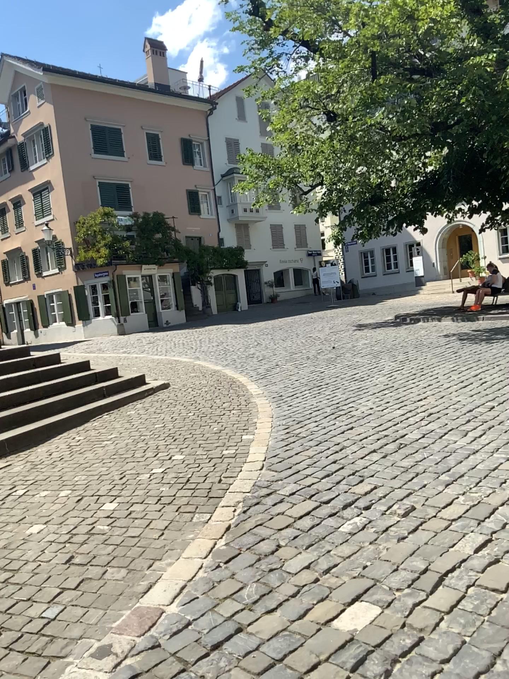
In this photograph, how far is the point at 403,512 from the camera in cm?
314

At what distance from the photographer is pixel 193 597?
2.55m

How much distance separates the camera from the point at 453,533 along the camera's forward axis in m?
2.81

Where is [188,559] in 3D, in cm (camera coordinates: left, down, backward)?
(34, 114, -289)

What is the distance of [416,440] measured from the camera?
4.18 meters

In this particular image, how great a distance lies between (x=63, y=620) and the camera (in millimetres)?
2465

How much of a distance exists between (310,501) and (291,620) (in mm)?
1203

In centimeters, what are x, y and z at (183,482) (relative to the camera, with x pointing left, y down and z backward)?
(52, 104, -403)

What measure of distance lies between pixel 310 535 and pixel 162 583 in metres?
0.82

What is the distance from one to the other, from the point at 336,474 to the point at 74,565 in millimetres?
1743

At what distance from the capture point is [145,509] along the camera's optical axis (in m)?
3.65

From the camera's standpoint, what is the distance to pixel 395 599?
2.32 m

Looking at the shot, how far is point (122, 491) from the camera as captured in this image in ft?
13.3

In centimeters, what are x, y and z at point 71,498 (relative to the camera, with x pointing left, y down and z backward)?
(129, 113, -396)

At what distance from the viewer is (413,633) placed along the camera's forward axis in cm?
209
